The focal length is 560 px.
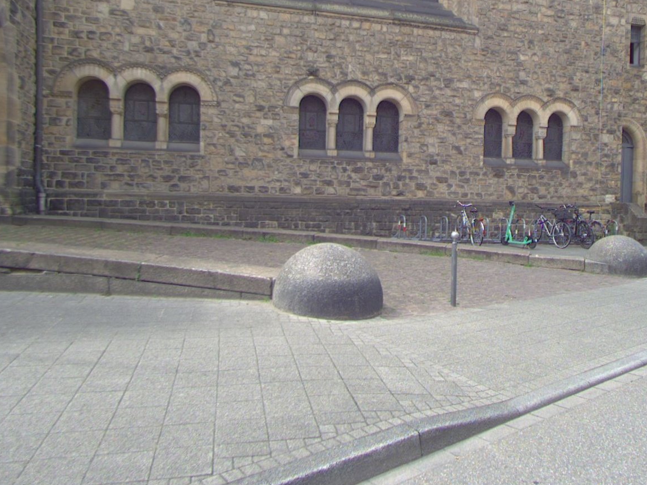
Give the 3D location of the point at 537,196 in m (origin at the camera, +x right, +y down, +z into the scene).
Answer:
(6.30, -1.28, 15.75)

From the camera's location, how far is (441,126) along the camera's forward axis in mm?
15072

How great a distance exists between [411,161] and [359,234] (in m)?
3.59

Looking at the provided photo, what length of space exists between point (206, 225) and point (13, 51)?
5.17 meters

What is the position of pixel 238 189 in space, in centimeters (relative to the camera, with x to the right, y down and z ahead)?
(-212, -130, 1434)

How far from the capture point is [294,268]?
6367 millimetres

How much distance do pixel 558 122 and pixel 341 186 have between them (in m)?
7.23

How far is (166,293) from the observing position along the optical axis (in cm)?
689

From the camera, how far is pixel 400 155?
599 inches

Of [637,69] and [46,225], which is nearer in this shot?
[46,225]

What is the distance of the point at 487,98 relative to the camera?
15.3 meters

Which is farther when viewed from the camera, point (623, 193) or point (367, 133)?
point (623, 193)

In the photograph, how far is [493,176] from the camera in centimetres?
1548

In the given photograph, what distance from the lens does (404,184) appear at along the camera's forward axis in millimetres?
15029

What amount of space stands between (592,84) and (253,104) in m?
10.1

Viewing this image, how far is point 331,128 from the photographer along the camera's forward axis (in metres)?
14.7

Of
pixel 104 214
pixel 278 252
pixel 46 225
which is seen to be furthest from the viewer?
pixel 104 214

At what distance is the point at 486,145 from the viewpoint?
15.8 m

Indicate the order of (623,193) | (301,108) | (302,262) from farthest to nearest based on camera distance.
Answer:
(623,193), (301,108), (302,262)

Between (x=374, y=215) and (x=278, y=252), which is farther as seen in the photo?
(x=374, y=215)

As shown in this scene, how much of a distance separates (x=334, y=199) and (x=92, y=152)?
19.3 feet

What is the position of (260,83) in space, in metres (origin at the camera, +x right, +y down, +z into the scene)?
(-1.57, -3.91, 14.20)

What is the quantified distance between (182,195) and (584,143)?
11.5m
